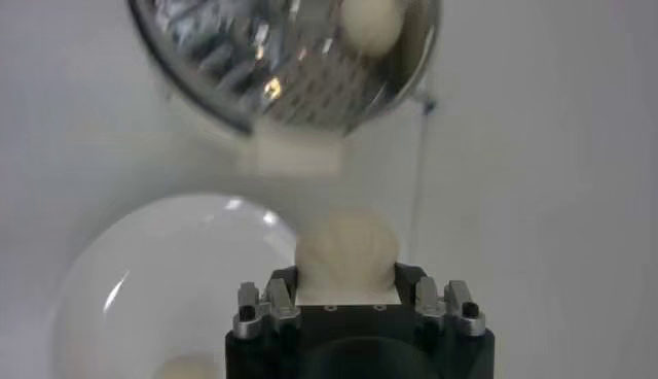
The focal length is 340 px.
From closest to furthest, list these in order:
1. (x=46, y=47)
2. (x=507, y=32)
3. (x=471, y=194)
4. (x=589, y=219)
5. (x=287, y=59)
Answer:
(x=287, y=59) < (x=46, y=47) < (x=471, y=194) < (x=507, y=32) < (x=589, y=219)

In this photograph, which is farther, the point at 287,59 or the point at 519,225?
the point at 519,225

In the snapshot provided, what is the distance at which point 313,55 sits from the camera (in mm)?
367

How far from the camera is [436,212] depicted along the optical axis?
60.9 cm

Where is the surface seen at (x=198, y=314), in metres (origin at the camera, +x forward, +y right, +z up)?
(0.438, -0.172, -0.154)

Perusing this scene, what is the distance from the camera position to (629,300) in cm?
81.3

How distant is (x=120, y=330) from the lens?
1.308 ft

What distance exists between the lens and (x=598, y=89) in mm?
808

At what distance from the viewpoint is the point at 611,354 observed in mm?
782

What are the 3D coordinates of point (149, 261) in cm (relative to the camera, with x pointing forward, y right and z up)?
(41.3, -22.4, -8.0)

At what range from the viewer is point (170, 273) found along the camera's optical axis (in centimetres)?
42.4

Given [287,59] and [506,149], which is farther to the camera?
[506,149]

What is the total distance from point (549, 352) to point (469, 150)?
1.519ft

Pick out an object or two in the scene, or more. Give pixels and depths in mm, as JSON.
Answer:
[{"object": "steamer", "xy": [270, 73], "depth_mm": 347}]

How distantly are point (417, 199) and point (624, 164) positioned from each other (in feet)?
2.04

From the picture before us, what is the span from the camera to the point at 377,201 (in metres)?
0.56

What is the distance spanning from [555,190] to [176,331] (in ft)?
2.55

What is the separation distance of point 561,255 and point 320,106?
2.204 ft
